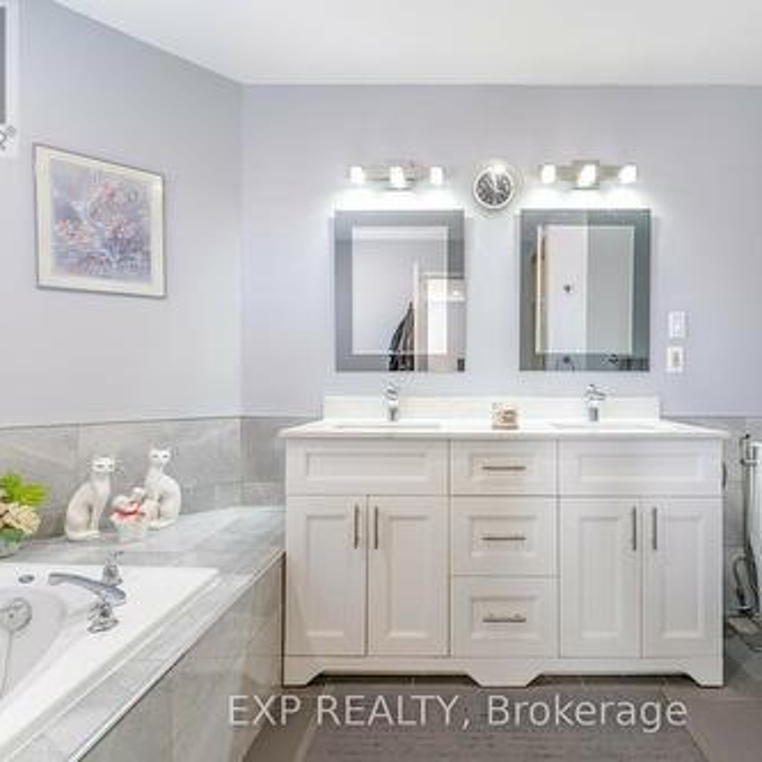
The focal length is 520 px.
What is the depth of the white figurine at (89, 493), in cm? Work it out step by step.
Opposite edges: (102, 456), (77, 540)
Physical size ≈ 33.5 cm
Size in the image = √((102 − 77)² + (540 − 456)²) = 88 px
Depth = focal length × physical size ÷ size in the image = 520 × 33.5 ÷ 88 = 198.0 cm
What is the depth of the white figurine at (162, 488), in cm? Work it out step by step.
Opposite edges: (157, 447), (167, 526)
Physical size ≈ 32.6 cm
Size in the image = √((167 − 157)² + (526 − 447)²) = 80 px
Depth = focal length × physical size ÷ size in the image = 520 × 32.6 ÷ 80 = 211.9 cm
